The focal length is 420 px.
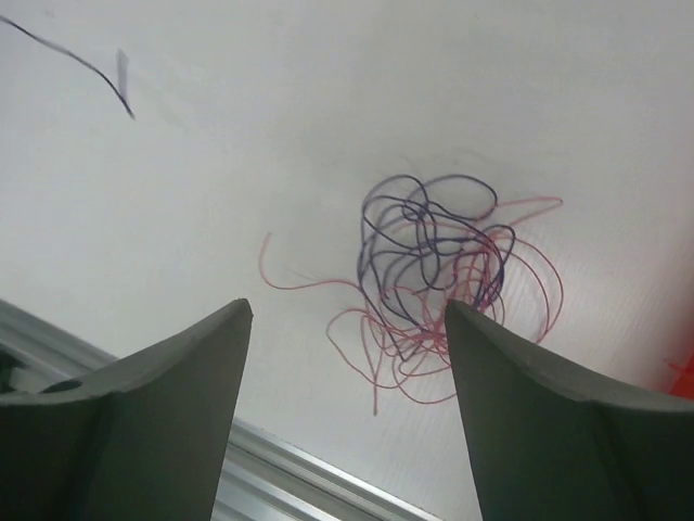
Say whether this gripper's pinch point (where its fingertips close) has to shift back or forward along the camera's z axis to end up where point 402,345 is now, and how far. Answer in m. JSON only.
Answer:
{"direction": "forward", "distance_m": 0.183}

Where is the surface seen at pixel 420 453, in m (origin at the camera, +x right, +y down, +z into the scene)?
(0.055, 0.153, 0.334)

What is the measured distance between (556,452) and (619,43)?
328mm

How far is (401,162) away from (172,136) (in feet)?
0.65

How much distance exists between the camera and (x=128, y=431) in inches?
2.74

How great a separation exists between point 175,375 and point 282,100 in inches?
11.75

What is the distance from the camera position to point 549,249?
0.31m

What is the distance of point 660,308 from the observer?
294 millimetres

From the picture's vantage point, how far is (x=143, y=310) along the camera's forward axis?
37.7cm

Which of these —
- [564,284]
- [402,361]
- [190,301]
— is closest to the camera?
[564,284]

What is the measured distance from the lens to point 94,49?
374 millimetres

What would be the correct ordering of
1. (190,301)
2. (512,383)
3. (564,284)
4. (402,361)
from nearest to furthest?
(512,383)
(564,284)
(402,361)
(190,301)

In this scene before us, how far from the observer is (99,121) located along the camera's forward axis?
37.6cm

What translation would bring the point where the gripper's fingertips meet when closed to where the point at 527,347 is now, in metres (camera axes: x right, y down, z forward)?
(0.043, 0.003, -0.050)

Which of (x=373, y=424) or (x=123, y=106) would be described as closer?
(x=373, y=424)

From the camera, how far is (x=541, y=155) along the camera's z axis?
306 millimetres

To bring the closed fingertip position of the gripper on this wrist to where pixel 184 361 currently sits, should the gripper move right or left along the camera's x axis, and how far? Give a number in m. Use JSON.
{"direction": "left", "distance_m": 0.035}

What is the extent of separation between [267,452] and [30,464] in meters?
0.34

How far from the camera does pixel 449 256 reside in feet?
1.05

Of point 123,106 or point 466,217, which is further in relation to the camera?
point 123,106

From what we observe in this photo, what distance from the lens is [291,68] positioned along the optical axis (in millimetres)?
340

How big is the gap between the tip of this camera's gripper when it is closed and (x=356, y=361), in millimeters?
201

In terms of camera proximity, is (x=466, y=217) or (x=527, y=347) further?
(x=466, y=217)

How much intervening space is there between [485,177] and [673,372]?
187 millimetres

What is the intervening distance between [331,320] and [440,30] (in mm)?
237

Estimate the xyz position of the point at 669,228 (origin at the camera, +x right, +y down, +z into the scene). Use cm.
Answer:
(22.2, -2.2, 29.2)

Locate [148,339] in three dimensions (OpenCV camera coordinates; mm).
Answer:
(-183, 71, 377)
